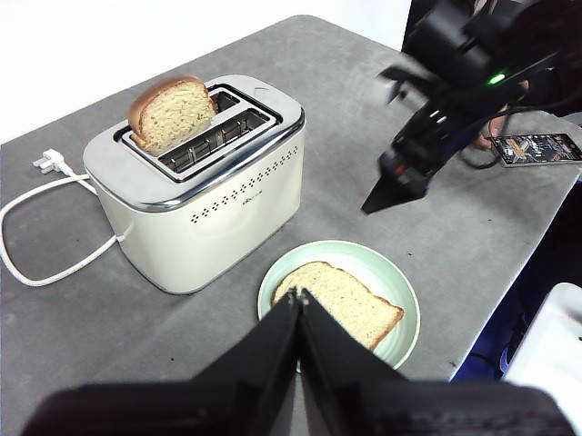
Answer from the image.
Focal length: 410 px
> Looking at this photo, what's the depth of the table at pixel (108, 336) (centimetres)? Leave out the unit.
49.8
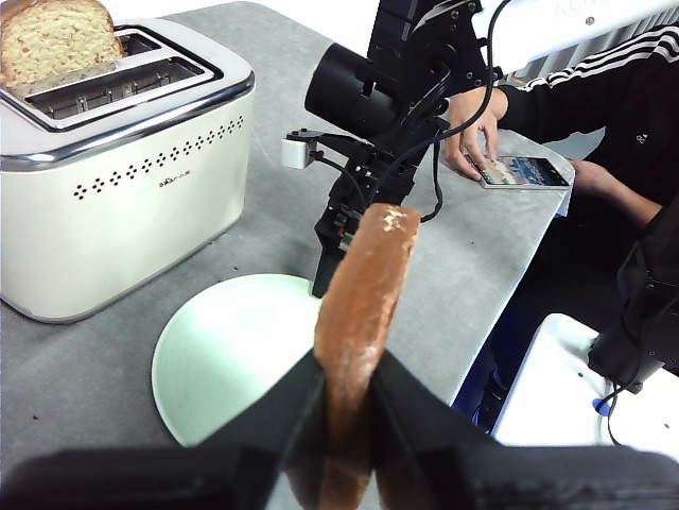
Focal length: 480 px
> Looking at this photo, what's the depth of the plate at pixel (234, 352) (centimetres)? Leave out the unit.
43.2
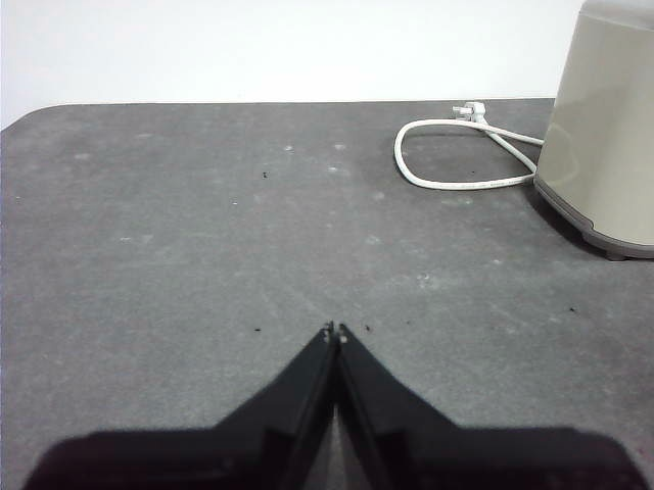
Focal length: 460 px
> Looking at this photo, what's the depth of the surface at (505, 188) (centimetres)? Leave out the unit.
49.3
